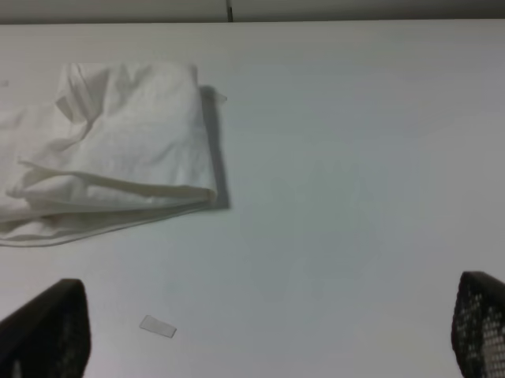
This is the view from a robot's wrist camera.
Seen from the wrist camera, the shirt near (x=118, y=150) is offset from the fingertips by 13 cm to the left.
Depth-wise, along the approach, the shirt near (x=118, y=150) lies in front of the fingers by 34 cm.
